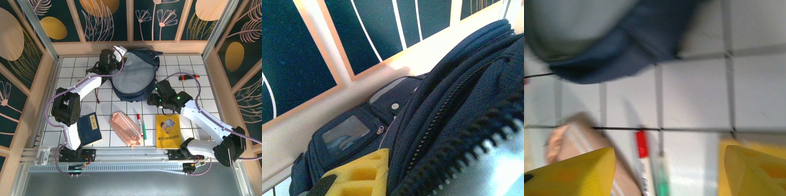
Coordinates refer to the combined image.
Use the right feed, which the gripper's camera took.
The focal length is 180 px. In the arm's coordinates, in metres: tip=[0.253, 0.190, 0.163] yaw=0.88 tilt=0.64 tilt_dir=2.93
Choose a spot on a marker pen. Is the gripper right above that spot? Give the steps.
Marker pen: at (641, 147)
Where the gripper would land: (704, 126)
Gap right in the picture ≈ -0.088 m
Gap up in the picture ≈ -0.030 m
Picture right, in the arm's axes = (cos(yaw), sin(yaw)) = (cos(0.88), sin(0.88)) = (0.637, 0.771)
Picture up, in the arm's axes = (-sin(yaw), cos(yaw)) = (-0.771, 0.637)
Move = gap right · picture right + gap up · picture up = -0.088 · (0.637, 0.771) + (-0.030) · (-0.771, 0.637) = (-0.033, -0.087) m
Goal = tip + move = (0.253, 0.190) + (-0.033, -0.087) = (0.220, 0.103) m
Distance to move = √((-0.033)² + (-0.087)²) = 0.093 m
Lined up (within 0.02 m)? 0.093 ≥ 0.02, so no
